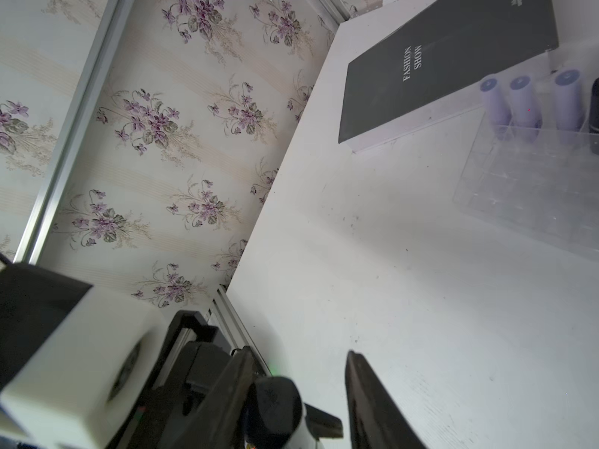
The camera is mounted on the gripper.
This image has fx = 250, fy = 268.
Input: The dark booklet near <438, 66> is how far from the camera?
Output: 33.7cm
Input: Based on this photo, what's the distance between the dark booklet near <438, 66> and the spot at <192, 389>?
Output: 41.9cm
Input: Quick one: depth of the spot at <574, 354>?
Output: 21.4cm
